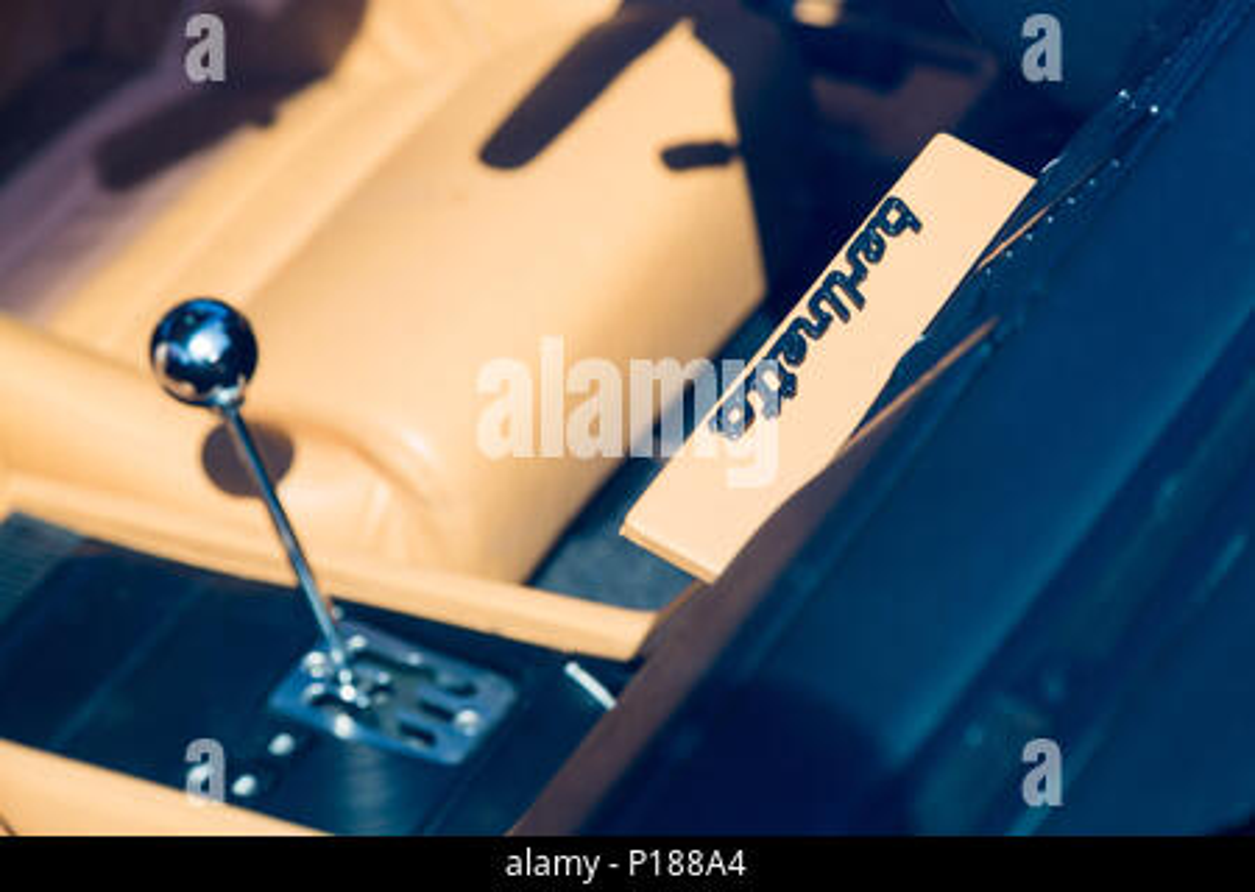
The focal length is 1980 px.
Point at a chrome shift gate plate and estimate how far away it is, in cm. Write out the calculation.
Position in the image: (397, 698)
Opposite edges: (280, 684), (506, 712)
Size in pixels = sqrt((506 - 280)**2 + (712 - 684)**2) = 228 px
Physical size ~ 11.0 cm
Depth = focal length * physical size / size in pixels = 1980 * 11.0 / 228 = 95.5 cm
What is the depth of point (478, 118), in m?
1.305
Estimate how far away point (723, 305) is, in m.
1.284
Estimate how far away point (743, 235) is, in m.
1.305
